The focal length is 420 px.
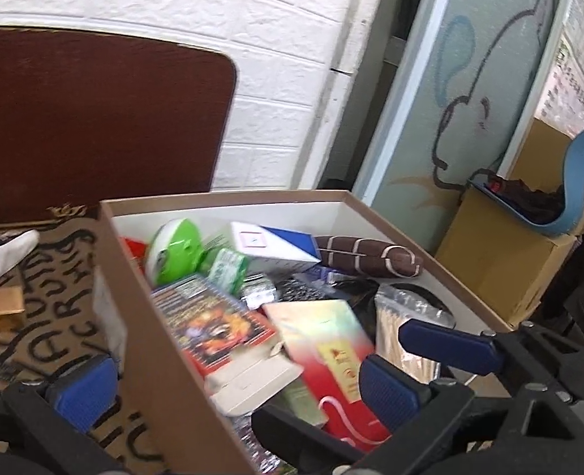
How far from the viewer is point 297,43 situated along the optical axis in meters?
0.591

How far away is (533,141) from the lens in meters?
1.231

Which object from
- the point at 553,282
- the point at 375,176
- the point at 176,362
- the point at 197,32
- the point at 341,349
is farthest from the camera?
the point at 553,282

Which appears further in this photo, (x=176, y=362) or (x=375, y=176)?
(x=375, y=176)

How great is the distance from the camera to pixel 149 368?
0.844 feet

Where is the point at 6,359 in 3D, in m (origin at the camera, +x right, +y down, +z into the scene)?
(-0.232, 0.099, 0.277)

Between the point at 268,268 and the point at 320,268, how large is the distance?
0.065 meters

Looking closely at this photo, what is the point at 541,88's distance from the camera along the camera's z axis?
46.38 inches

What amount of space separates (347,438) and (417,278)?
22.9 cm

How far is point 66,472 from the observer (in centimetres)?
5.5

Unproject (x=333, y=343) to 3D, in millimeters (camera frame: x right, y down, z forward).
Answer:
(33, 81, 319)

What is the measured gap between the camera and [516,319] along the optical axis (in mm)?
1111

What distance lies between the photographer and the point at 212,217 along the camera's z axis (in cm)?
39.4

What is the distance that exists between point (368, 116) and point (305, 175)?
1.449 m

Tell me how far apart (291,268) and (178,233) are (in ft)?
0.466

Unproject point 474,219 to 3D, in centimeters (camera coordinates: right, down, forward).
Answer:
(52.3, -5.5, 112.3)

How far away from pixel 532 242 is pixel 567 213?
0.143 metres

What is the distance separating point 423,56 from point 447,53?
118 mm

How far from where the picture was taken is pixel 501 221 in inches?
41.44

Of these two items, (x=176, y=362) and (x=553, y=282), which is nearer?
(x=176, y=362)

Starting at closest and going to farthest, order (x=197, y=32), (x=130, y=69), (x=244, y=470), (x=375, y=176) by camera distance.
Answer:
(x=244, y=470) < (x=130, y=69) < (x=197, y=32) < (x=375, y=176)

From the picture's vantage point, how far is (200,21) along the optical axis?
1.559 feet

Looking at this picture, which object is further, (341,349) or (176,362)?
(341,349)
